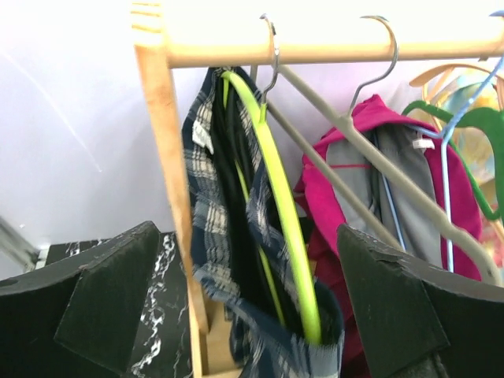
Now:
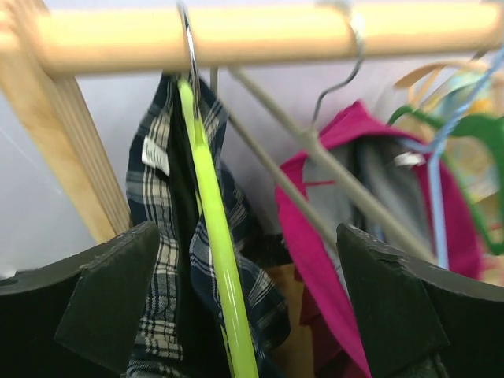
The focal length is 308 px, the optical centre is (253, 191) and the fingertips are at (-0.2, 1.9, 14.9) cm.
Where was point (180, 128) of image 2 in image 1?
[222, 114]
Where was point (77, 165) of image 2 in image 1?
[174, 134]
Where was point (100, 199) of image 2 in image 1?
[181, 164]
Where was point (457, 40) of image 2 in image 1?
[469, 46]
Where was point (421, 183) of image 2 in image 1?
[432, 164]
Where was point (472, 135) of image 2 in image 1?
[476, 126]
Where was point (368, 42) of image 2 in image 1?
[401, 47]
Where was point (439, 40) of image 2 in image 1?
[455, 48]
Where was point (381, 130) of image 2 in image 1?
[401, 119]
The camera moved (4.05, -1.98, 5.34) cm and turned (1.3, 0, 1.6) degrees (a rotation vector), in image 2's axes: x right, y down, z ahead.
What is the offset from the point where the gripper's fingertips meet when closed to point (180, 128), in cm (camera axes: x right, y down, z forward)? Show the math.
Same point in image 1: (222, 114)
Lens distortion: small
With the camera's turn undone = (222, 114) rotated by (-1.3, 0, -1.6) degrees = (220, 122)
Parallax in x = 220 - 180 = 40 px
Pixels from centre = 220 - 253 = -33 px
Depth = (focal length · move right - pixels from centre · move ahead) / parallax = (308 · 4.05 - (-33) · 5.34) / 40 = (1247.4 - (-176.22)) / 40 = 1423.62 / 40 = 35.6 cm
Right of the camera = (x - centre x) · depth / focal length = (180 - 253) · 35.6 / 308 = -8.4 cm
Down from the camera = (y - centre y) · depth / focal length = (128 - 191) · 35.6 / 308 = -7.3 cm
From the fingertips = (right, down, depth) - fingertips = (-8.4, -7.3, 35.6) - (-0.2, 1.9, 14.9) = (-8.2, -9.2, 20.7) cm
Between the fingers? no
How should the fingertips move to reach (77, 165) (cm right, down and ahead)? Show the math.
Same point in image 1: (174, 134)
Lens distortion: small
With the camera's turn undone = (174, 134) rotated by (-1.3, 0, -1.6) degrees = (173, 143)
Parallax in x = 173 - 77 = 96 px
Pixels from centre = 173 - 253 = -80 px
Depth = (focal length · move right - pixels from centre · move ahead) / parallax = (308 · 4.05 - (-80) · 5.34) / 96 = (1247.4 - (-427.2)) / 96 = 1674.6 / 96 = 17.4 cm
Right of the camera = (x - centre x) · depth / focal length = (77 - 253) · 17.4 / 308 = -9.9 cm
Down from the camera = (y - centre y) · depth / focal length = (165 - 191) · 17.4 / 308 = -1.5 cm
From the fingertips = (right, down, depth) - fingertips = (-9.9, -1.5, 17.4) - (-0.2, 1.9, 14.9) = (-9.7, -3.4, 2.5) cm
Between the fingers? no
